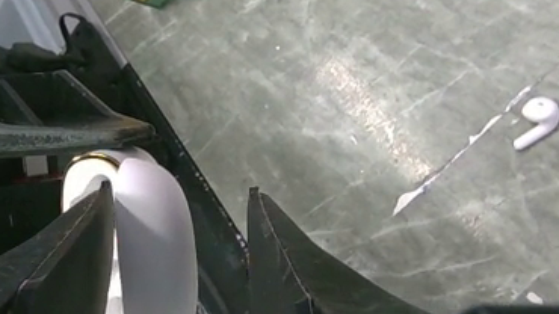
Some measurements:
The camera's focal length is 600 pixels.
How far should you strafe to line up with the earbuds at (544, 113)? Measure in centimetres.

Right by 18.6 centimetres.

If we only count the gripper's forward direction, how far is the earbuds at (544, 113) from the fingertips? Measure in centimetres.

12.7 centimetres.

